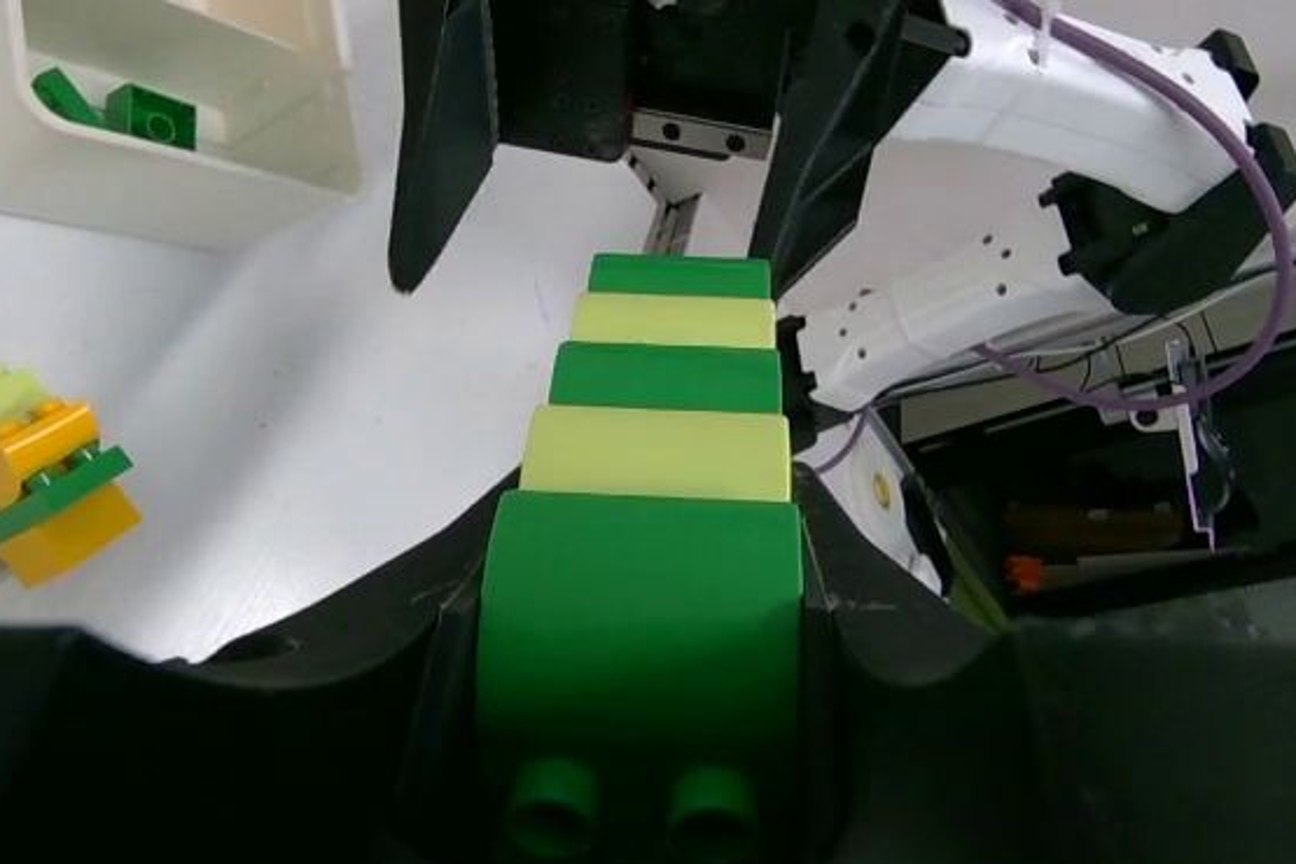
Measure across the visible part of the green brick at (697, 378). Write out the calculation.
Actual span ~ 3.2 cm
Edge pixels: (555, 373), (781, 382)
Span in pixels = sqrt((781 - 555)**2 + (382 - 373)**2) = 226 px
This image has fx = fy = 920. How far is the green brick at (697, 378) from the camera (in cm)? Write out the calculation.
Depth = focal length * actual span / span in pixels = 920 * 3.2 / 226 = 13.0 cm
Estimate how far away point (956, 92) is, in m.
0.368
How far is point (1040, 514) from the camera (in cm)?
432.1
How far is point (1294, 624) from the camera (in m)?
3.931
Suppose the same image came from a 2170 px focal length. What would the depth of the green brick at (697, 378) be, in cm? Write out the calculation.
Depth = focal length * actual span / span in pixels = 2170 * 3.2 / 226 = 30.7 cm
